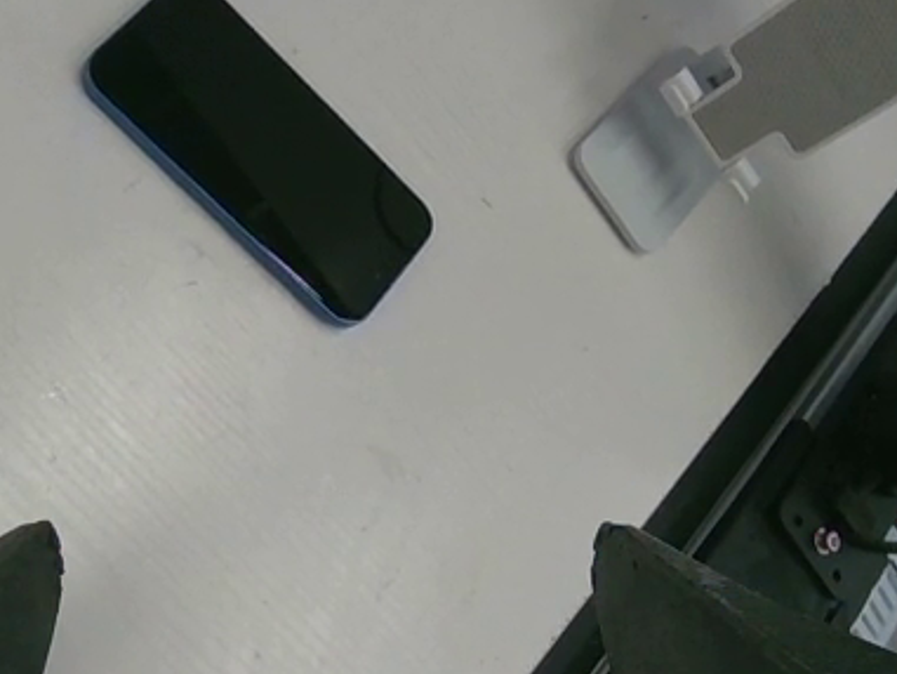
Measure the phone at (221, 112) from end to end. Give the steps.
Actual size ≈ 14.5 cm
Edges: (130, 21), (391, 282)
Size in the image = √((391 − 130)² + (282 − 21)²) = 369 px
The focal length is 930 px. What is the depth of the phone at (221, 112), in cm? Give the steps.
Depth = focal length × actual size / size in the image = 930 × 14.5 / 369 = 36.5 cm
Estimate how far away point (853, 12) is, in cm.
38.5
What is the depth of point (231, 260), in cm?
36.9
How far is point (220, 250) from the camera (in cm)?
36.8
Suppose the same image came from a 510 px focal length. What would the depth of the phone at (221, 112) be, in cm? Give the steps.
Depth = focal length × actual size / size in the image = 510 × 14.5 / 369 = 20.0 cm
